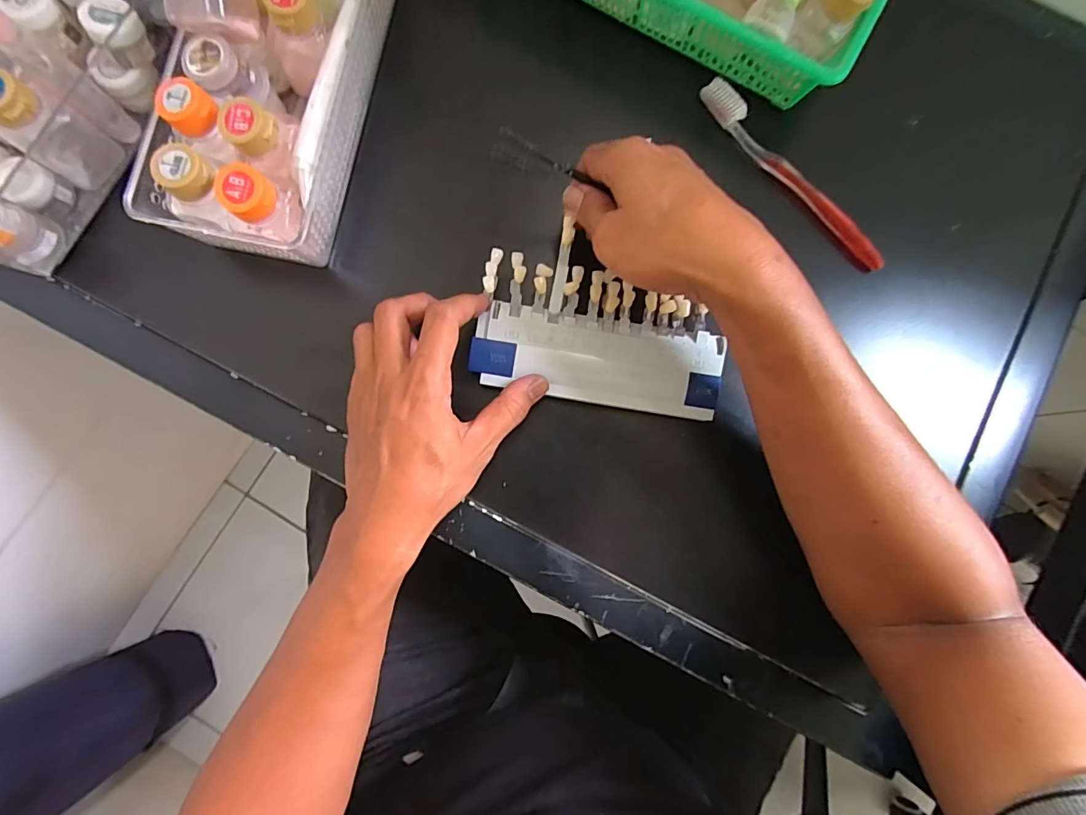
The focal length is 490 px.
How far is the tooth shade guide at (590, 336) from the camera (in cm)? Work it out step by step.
Endpoints: (476, 320), (725, 362)
Real span ~ 17.6 cm
Span in pixels = sqrt((725 - 476)**2 + (362 - 320)**2) = 253 px
Distance from the camera = focal length * real span / span in pixels = 490 * 17.6 / 253 = 34.1 cm
